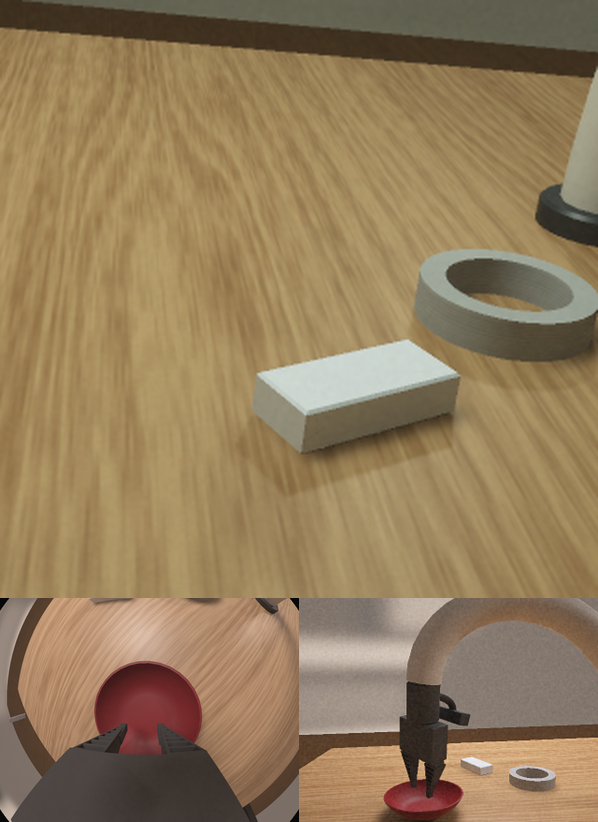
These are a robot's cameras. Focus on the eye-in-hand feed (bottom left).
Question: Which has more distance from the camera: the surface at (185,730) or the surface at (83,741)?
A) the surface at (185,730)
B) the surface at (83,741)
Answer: B) the surface at (83,741)

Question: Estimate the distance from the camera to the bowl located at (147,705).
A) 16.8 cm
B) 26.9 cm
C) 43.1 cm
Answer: A) 16.8 cm

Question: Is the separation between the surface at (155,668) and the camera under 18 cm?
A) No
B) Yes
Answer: B) Yes

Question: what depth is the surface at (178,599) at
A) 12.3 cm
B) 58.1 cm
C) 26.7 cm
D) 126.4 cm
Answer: A) 12.3 cm

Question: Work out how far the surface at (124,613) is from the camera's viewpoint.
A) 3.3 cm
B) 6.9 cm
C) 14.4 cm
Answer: C) 14.4 cm

